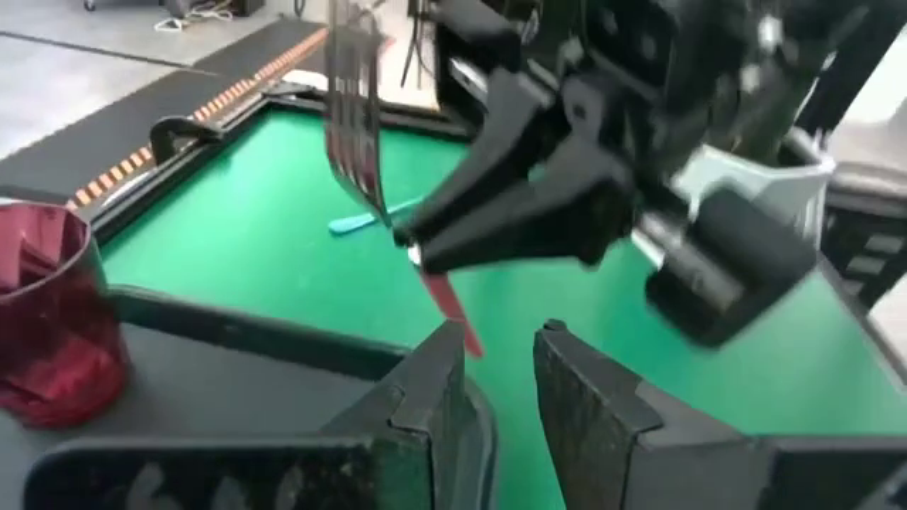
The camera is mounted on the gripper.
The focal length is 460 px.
Which horizontal direction in the frame leads the teal-handled spoon at 345,225 to the cup at 64,360? left
Relative to where the teal-handled spoon at 345,225 is, is the cup at 64,360 farther from the lens or closer to it? closer
Hey, if I want the gripper to line up with the cup at 64,360, should it head down or up in the picture? down
